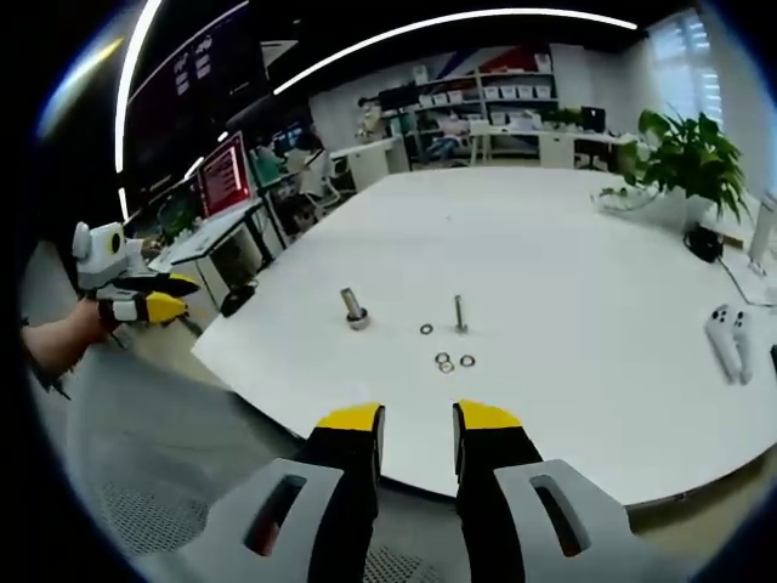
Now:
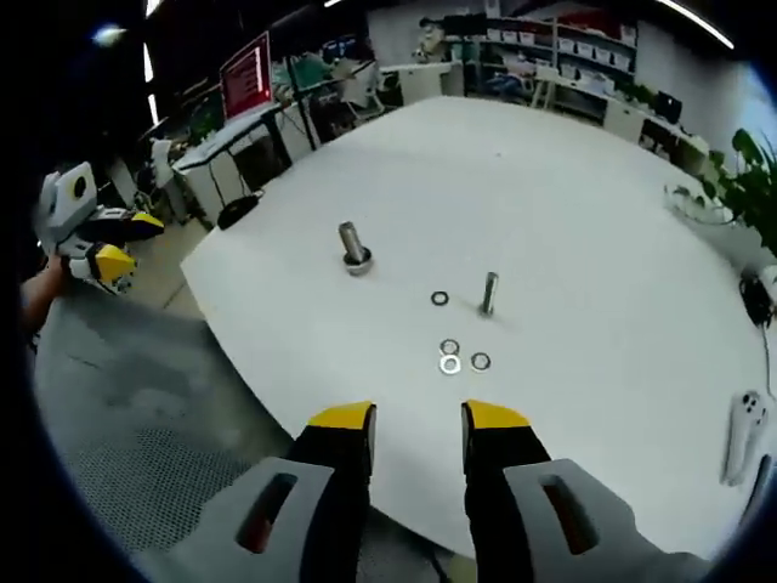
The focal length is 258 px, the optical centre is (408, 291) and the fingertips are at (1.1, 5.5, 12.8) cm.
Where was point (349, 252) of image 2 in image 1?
[350, 311]
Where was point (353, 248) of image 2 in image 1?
[353, 307]
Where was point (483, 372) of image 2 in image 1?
[471, 367]
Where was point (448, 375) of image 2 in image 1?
[445, 375]
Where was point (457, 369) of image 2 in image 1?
[451, 370]
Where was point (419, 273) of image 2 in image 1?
[406, 316]
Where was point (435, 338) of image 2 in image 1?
[428, 356]
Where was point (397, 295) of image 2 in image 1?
[392, 336]
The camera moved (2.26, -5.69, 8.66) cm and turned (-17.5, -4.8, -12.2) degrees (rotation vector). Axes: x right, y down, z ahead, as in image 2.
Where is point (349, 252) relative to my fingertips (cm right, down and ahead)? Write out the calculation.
In image 1: (350, 311)
Lens distortion: too large to triangulate
Depth by eye ≈ 29.3 cm
Right of the camera ≈ -6.9 cm
Down from the camera ≈ -4.7 cm
From the fingertips = (right, down, depth) − fingertips = (-6.9, -4.7, 29.3) − (1.1, 5.5, 12.8) = (-8.0, -10.2, 16.5) cm
Between the fingers? no
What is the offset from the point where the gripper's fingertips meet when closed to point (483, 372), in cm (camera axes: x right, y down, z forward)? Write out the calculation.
In image 1: (471, 367)
Lens distortion: small
With the camera's turn undone = (471, 367) rotated by (17.5, 4.8, 12.2) degrees = (482, 301)
Disparity in y = 301 − 372 = -71 px
Pixels from centre = 301 − 291 = 10 px
Depth = (focal length × move down − pixels from centre × move ahead) ÷ disparity = (258 × (-5.69) − 10 × 8.66) ÷ (-71) = (-1468.02 − 86.6) ÷ (-71) = -1554.62 ÷ (-71) = 21.9 cm
Right of the camera ≈ 6.9 cm
Down from the camera ≈ 7.3 cm
From the fingertips = (right, down, depth) − fingertips = (6.9, 7.3, 21.9) − (1.1, 5.5, 12.8) = (5.8, 1.8, 9.1) cm
Between the fingers? no
